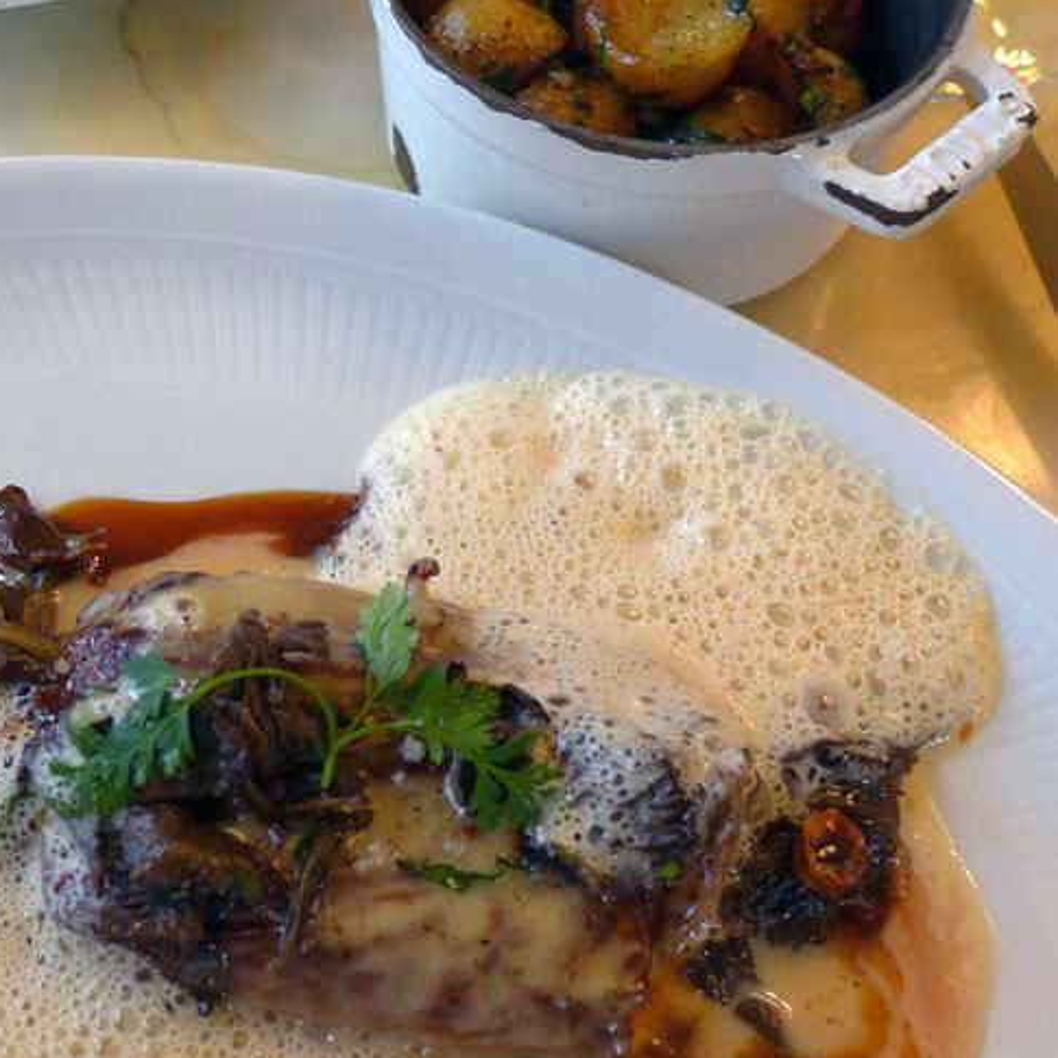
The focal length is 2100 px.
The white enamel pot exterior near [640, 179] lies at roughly 0.40 m from the camera.
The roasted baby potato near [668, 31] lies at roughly 0.40 m from the camera.
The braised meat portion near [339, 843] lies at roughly 0.35 m from the camera.
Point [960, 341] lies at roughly 0.46 m from the camera.
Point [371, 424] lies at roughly 0.42 m from the camera.
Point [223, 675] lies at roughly 0.35 m from the camera.
